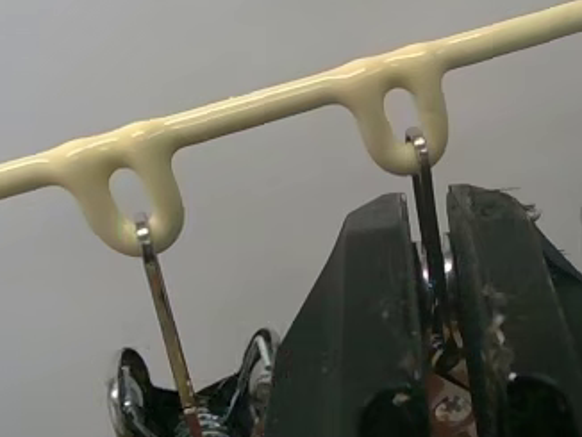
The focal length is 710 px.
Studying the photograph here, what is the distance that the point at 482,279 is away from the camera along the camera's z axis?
0.246 feet

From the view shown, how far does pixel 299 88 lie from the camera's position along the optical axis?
113 millimetres

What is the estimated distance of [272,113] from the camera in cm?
11.6

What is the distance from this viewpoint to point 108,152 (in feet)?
0.399

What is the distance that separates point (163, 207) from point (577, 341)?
70mm

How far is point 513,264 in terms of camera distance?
2.99 inches

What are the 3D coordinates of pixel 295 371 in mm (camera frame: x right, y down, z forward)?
(1, 15, 72)

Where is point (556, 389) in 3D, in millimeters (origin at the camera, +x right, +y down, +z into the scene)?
(24, 16, 62)

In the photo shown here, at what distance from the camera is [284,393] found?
0.071 metres

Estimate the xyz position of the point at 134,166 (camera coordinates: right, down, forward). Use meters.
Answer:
(-0.025, -0.009, 0.117)

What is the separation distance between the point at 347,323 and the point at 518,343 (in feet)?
0.057

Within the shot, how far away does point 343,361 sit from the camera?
6.9 cm

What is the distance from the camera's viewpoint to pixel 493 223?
0.084 meters

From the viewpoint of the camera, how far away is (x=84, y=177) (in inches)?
4.59
